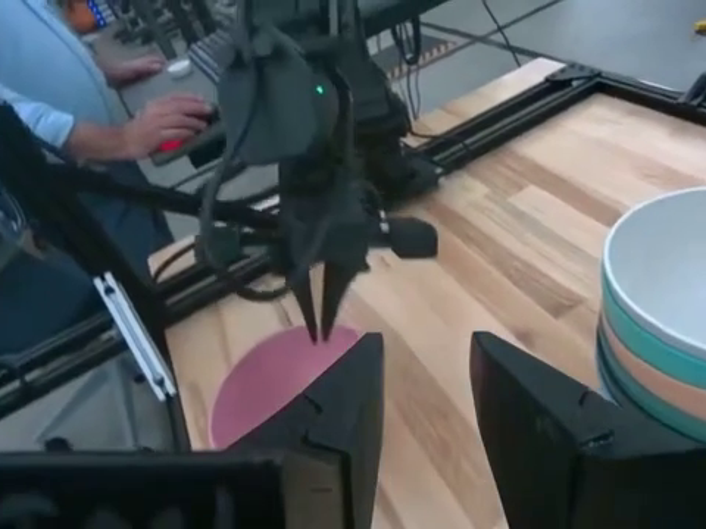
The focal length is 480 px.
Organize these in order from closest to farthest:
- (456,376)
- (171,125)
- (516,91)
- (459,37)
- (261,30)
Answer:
(261,30)
(456,376)
(516,91)
(171,125)
(459,37)

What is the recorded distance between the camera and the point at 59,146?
815 millimetres

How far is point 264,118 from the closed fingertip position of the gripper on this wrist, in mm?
205

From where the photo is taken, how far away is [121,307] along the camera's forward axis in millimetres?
543

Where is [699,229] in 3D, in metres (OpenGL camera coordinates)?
(0.232, 0.023, -0.304)

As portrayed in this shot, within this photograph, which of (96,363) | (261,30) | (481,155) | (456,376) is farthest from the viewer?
(481,155)

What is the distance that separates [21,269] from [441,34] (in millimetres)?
3173

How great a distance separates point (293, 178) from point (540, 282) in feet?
0.966

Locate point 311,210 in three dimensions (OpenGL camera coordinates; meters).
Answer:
(-0.029, 0.037, -0.337)

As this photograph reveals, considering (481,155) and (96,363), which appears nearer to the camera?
(96,363)

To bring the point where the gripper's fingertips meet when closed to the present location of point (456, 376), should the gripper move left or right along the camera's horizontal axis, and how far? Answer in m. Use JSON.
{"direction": "right", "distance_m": 0.081}

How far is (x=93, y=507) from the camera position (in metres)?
0.037

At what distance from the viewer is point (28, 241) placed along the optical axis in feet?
3.376

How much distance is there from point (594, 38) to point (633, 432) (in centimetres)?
338.2

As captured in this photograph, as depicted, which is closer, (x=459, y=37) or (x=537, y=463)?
(x=537, y=463)

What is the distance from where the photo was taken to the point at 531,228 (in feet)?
1.814

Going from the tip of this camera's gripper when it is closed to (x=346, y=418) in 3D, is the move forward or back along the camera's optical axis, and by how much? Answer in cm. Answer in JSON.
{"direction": "back", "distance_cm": 4.3}

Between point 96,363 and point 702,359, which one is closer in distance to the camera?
point 702,359

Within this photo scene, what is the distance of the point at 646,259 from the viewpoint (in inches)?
11.92

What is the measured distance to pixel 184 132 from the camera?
2.806 ft

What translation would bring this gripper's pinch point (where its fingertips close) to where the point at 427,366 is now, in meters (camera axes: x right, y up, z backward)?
(0.056, -0.080, -0.352)

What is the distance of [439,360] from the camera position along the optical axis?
1.510 feet

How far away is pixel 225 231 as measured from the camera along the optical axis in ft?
1.159

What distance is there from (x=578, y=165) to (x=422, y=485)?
0.457 meters

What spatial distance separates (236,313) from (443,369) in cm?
27.7

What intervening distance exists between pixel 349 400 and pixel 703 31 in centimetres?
336.8

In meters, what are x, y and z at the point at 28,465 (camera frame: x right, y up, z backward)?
(-0.024, -0.015, -0.036)
